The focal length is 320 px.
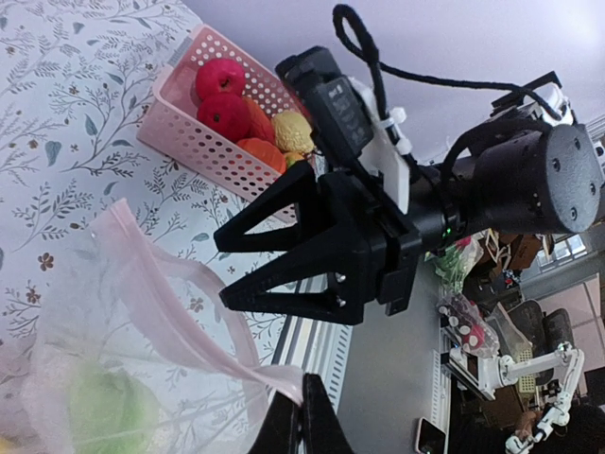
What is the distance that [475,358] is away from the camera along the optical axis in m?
0.876

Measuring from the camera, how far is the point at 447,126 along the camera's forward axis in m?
0.693

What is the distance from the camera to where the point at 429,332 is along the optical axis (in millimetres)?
727

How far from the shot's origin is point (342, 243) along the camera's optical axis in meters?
0.152

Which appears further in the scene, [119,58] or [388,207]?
[119,58]

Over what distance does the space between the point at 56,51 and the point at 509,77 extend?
83.0cm

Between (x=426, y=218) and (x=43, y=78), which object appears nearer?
(x=426, y=218)

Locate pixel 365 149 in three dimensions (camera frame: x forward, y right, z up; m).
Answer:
(0.166, 0.035, 0.039)

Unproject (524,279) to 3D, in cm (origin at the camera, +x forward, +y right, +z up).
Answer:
(424.6, 357.9, -91.0)

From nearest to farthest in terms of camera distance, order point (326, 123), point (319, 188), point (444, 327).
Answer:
point (326, 123) → point (319, 188) → point (444, 327)

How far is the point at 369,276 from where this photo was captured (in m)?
0.157

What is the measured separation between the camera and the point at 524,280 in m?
4.233

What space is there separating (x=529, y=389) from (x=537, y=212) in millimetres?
1514

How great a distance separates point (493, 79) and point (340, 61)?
0.345 metres

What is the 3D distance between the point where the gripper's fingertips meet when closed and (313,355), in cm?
36.3

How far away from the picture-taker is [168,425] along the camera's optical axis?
0.822 ft

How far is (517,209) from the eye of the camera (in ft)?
0.461

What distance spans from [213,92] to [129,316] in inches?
12.58

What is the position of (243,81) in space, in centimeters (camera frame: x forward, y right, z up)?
(44.9, -8.5, 21.1)

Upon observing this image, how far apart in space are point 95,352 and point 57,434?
8.6 cm

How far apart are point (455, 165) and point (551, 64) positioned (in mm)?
630

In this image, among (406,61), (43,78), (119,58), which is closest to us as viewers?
(43,78)

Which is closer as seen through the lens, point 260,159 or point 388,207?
point 388,207

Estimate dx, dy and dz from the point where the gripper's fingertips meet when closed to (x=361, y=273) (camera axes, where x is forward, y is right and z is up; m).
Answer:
(0.060, 0.030, 0.027)

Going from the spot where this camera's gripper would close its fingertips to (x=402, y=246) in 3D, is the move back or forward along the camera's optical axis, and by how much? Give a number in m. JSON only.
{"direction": "forward", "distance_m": 0.054}

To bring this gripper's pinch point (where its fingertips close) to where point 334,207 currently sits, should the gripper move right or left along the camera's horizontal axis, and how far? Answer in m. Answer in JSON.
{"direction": "right", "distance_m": 0.019}

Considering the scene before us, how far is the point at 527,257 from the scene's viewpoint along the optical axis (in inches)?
148.10
